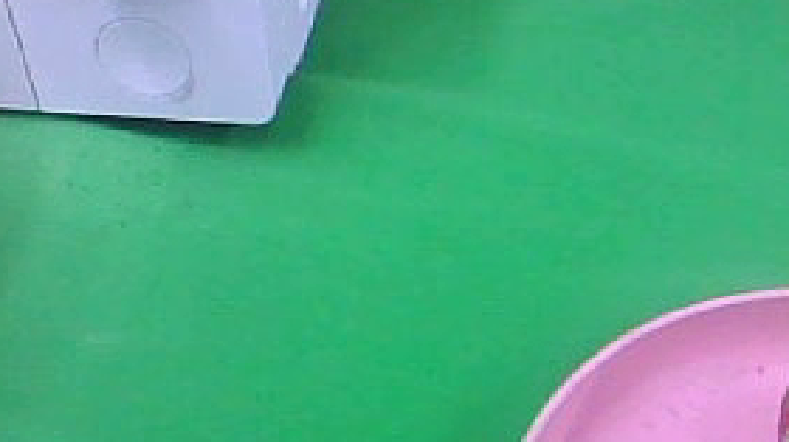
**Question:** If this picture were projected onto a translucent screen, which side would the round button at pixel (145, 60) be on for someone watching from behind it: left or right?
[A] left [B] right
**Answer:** [B] right

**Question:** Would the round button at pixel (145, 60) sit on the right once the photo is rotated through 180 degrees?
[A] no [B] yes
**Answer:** [B] yes

